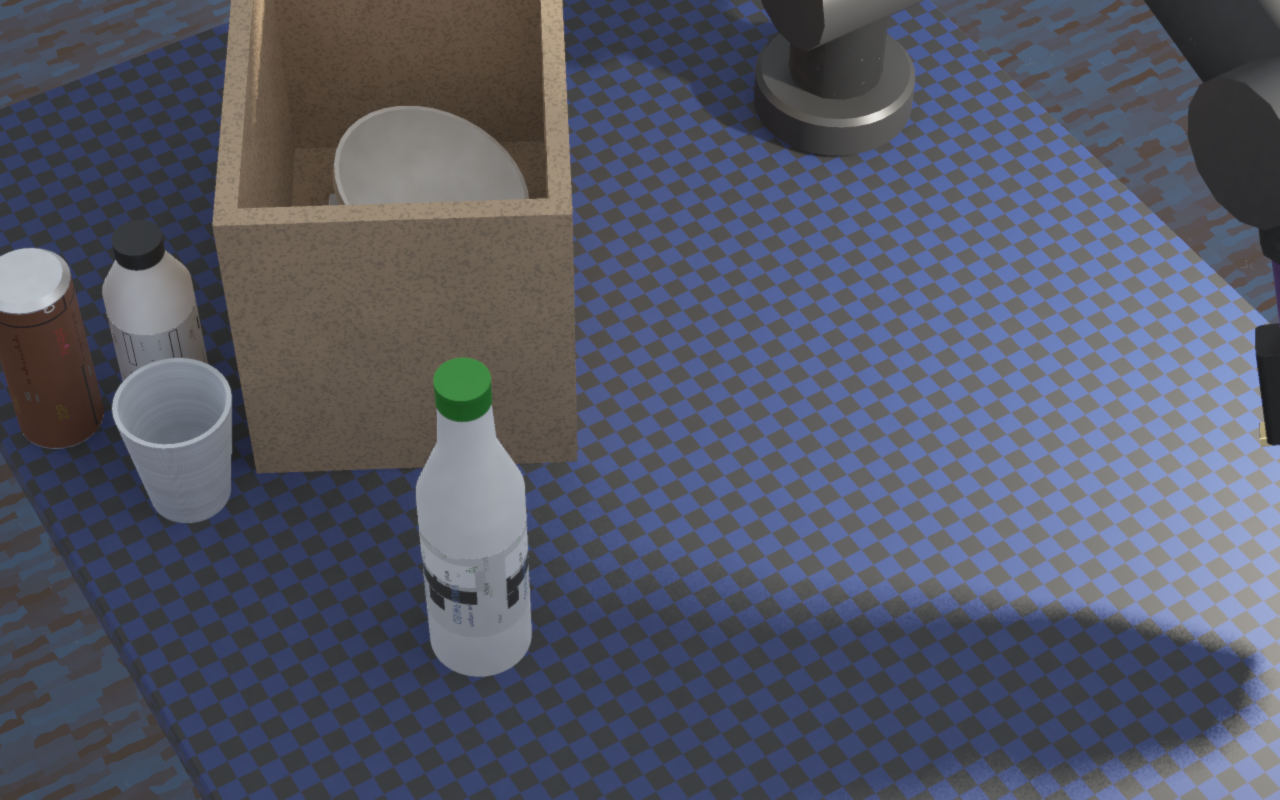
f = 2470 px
### Is the gap between the camera and point <641, 600> smaller than 3.5 ft? Format: JSON
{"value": false}

### The cup at <173, 417> — depth? Use feet. Format: JSON
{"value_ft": 5.0}

### Between the cup at <173, 417> and the can at <46, 351>, how far is it? Use feet. Format: JSON
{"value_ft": 0.3}

### From this vantage point, how far off is the bottle at <150, 301>? Use feet. Format: JSON
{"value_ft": 4.9}

### Say the depth of the can at <46, 351>. Use feet. Format: JSON
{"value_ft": 4.8}

### What distance separates the bottle at <150, 301> from point <210, 442>? Use feet. Format: JSON
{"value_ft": 0.3}

